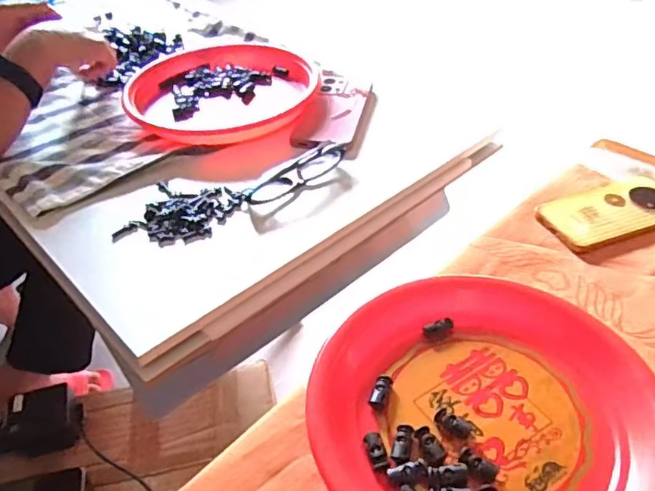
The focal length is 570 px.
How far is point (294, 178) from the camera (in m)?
0.622
